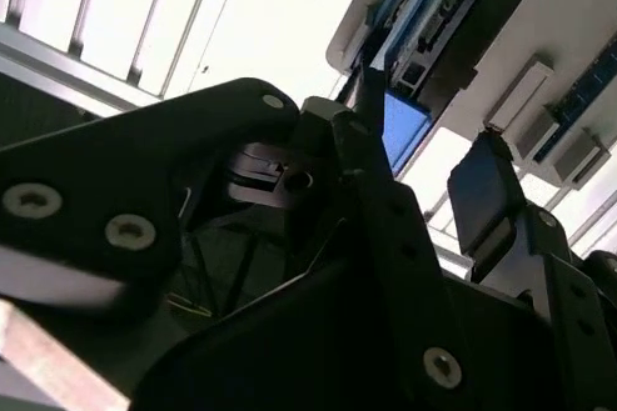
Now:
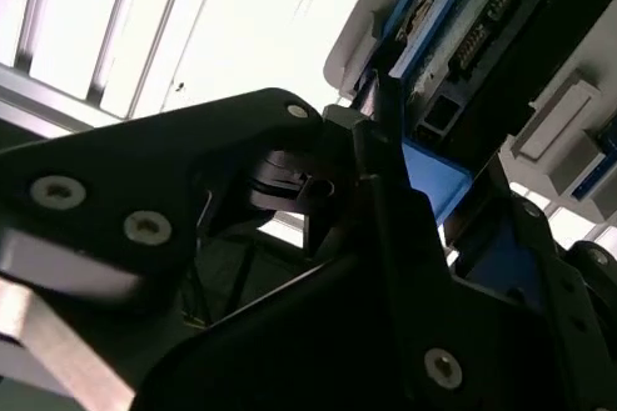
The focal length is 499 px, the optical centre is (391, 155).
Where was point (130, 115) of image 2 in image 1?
[162, 94]
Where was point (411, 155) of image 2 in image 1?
[391, 103]
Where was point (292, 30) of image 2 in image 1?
[299, 22]
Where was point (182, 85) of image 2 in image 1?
[206, 68]
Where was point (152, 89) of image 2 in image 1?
[181, 71]
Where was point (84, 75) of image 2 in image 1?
[125, 60]
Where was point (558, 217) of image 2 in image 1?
[527, 182]
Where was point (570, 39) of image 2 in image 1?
[492, 21]
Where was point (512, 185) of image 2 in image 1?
hidden
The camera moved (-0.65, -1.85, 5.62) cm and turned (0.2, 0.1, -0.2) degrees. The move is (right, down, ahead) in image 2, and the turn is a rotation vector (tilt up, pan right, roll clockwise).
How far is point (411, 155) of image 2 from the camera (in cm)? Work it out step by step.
Match in image 1: (391, 103)
Lens distortion: small
Without the rotation = (391, 103) rotated by (-0.2, -0.1, 0.2) degrees = (390, 105)
Shift in y = 105 - 155 = -50 px
Pixels from centre = 105 - 155 = -50 px
Depth = (focal length · move down - pixels from centre · move ahead) / shift = (499 · (-1.85) - (-50) · 5.62) / (-50) = (-923.15 - (-281)) / (-50) = -642.15 / (-50) = 12.8 cm
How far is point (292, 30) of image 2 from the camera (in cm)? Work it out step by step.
Match in image 1: (299, 22)
Lens distortion: small
Without the rotation = (299, 22) rotated by (-0.2, -0.1, 0.2) degrees = (299, 23)
Shift in x = 299 - 292 = 7 px, too small to triangulate
Depth by eye ≈ 26.7 cm
